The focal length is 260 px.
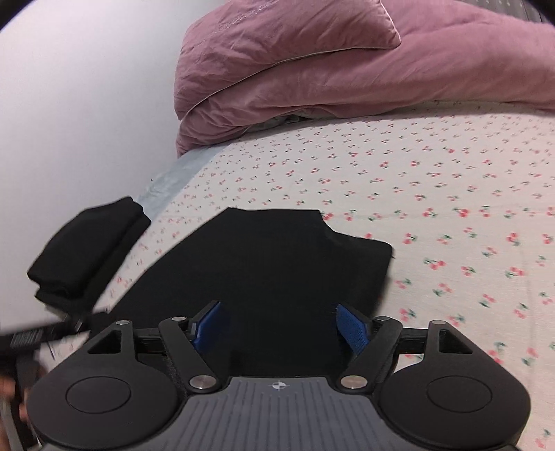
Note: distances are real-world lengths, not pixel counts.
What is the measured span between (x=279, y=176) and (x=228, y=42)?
39.7 centimetres

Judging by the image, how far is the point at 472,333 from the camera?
0.455 feet

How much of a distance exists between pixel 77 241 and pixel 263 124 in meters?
0.53

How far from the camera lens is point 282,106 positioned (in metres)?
0.54

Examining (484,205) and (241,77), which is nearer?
(484,205)

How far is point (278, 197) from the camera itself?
0.37 m

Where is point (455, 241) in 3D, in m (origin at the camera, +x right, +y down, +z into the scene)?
(0.161, -0.001, 0.199)

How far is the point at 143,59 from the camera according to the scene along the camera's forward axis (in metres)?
1.02

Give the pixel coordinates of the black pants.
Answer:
(278,264)

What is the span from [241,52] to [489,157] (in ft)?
1.79

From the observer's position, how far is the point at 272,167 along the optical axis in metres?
0.45

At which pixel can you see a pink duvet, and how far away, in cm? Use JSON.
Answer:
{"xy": [312, 69], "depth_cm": 45.2}

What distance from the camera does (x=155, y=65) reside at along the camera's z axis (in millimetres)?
1089

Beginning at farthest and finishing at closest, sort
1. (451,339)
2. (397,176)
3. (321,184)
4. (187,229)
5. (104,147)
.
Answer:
(104,147), (187,229), (321,184), (397,176), (451,339)

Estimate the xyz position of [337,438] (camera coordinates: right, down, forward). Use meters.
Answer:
(0.011, 0.038, 0.038)

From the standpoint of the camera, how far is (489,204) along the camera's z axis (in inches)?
8.15

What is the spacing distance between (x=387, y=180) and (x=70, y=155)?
4.308ft

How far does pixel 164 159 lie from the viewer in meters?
1.26

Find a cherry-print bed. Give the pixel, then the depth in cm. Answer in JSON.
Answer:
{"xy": [434, 180], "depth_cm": 27.0}

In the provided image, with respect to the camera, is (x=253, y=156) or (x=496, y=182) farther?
(x=253, y=156)
